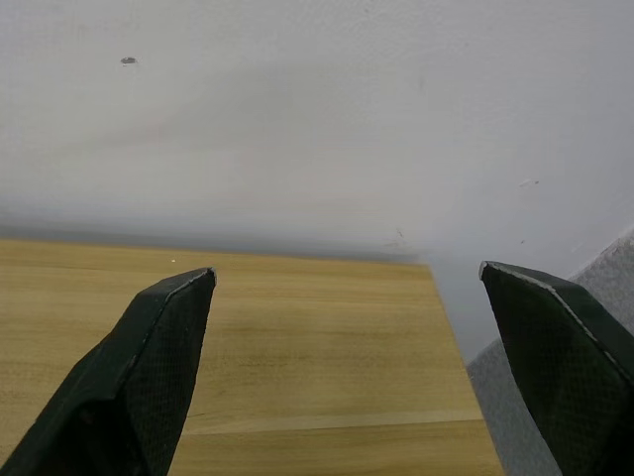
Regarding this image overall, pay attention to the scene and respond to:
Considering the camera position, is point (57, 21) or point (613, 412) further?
point (57, 21)

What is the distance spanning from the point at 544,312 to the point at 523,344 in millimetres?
11

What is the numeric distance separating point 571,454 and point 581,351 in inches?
0.73

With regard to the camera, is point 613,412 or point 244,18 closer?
point 613,412

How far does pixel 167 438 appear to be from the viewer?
0.231 feet

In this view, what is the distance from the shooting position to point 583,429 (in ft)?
0.211

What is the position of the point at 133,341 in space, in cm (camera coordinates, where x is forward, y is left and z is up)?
(6.5, 3.1, -1.7)

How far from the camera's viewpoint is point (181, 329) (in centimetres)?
8.0

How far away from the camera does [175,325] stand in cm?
7.7

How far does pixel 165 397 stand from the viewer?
71 millimetres

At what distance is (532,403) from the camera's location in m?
0.078

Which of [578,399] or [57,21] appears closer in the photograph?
[578,399]

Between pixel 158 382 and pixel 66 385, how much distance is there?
0.014 m

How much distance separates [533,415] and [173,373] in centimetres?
7.2

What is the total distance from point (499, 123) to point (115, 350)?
208 mm

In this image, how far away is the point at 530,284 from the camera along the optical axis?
8.0cm

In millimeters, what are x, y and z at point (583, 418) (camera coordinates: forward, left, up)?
(64, -45, -30)

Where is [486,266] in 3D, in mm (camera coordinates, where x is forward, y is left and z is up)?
(100, -44, -7)

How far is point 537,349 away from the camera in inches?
3.05

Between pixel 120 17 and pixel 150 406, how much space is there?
0.551 feet

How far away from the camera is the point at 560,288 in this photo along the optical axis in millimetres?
75
